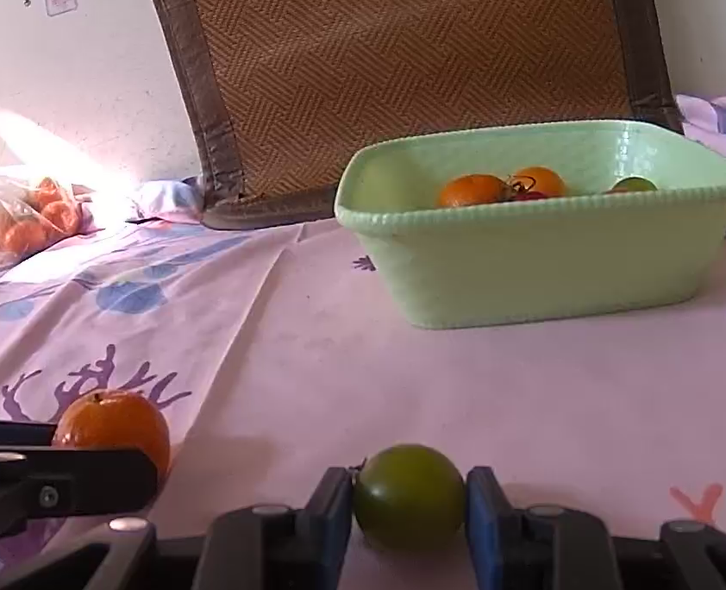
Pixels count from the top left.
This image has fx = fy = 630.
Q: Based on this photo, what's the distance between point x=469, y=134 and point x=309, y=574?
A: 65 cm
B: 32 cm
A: B
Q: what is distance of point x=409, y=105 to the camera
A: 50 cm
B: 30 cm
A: A
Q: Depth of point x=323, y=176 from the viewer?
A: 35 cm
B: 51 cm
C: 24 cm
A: B
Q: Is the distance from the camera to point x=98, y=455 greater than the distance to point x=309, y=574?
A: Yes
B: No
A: A
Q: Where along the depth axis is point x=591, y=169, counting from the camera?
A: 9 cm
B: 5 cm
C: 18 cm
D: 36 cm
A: D
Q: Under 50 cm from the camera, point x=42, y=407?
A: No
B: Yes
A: B
